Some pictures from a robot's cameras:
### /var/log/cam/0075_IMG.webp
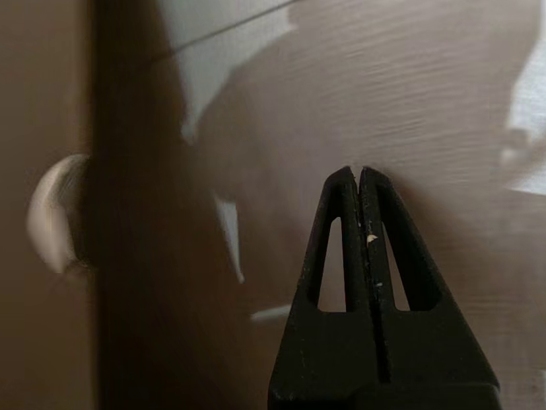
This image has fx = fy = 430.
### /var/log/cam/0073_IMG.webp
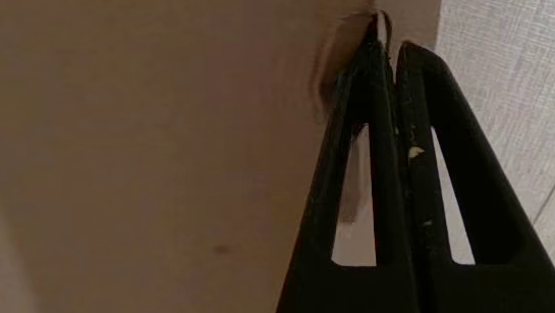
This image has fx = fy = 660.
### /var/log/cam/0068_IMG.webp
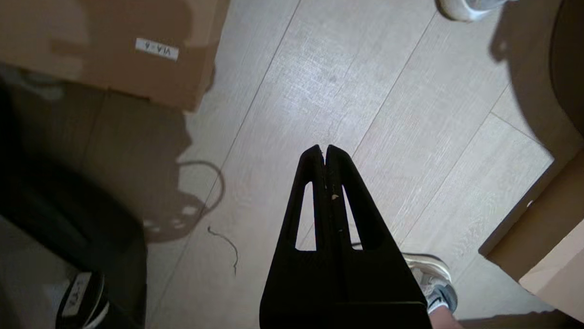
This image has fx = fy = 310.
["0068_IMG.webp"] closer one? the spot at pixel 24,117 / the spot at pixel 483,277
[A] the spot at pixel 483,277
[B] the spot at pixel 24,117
[B] the spot at pixel 24,117
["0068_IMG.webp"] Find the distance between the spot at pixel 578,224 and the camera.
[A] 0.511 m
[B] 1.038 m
[A] 0.511 m
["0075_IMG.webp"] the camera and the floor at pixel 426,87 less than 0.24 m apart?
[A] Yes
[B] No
[A] Yes
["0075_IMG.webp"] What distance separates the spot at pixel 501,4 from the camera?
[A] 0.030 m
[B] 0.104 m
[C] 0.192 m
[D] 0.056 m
[B] 0.104 m
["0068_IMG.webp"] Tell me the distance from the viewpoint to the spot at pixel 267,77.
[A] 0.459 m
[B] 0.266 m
[A] 0.459 m
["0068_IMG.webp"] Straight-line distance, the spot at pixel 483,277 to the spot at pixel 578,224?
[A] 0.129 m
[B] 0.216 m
[B] 0.216 m
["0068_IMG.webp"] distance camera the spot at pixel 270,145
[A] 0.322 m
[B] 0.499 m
[B] 0.499 m
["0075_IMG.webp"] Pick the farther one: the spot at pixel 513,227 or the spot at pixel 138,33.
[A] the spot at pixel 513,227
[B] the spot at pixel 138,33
[B] the spot at pixel 138,33
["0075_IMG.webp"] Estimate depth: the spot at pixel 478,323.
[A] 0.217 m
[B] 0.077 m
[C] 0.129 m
[C] 0.129 m
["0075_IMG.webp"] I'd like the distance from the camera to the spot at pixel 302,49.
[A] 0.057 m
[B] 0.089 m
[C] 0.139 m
[C] 0.139 m
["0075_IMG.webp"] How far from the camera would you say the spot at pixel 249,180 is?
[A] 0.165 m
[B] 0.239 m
[A] 0.165 m
